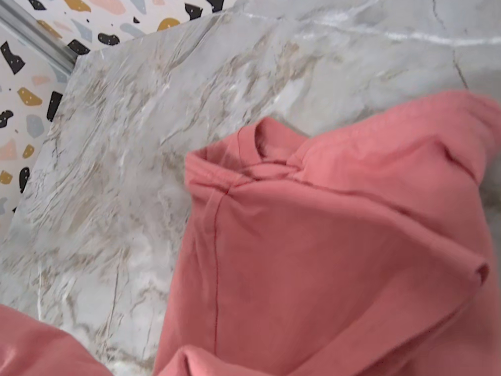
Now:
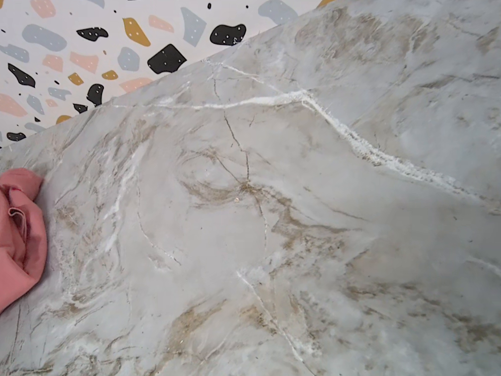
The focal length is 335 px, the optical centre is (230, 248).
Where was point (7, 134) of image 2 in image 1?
[98, 35]
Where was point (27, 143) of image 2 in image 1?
[123, 51]
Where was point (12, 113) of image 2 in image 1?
[107, 8]
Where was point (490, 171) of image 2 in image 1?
out of view
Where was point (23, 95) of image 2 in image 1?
out of view
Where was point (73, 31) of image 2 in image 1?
out of view
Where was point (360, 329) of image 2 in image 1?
out of view
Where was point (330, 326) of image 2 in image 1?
out of view
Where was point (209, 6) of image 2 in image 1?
out of view
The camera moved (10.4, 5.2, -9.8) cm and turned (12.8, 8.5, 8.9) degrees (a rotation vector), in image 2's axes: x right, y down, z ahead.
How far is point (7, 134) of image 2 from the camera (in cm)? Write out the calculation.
Match in image 1: (98, 35)
Lens distortion: small, but non-square pixels can throw off triangulation
Depth by eye ≈ 67.0 cm
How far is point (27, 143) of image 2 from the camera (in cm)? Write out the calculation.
Match in image 1: (123, 51)
Lens distortion: small, but non-square pixels can throw off triangulation
Depth by eye ≈ 62.3 cm
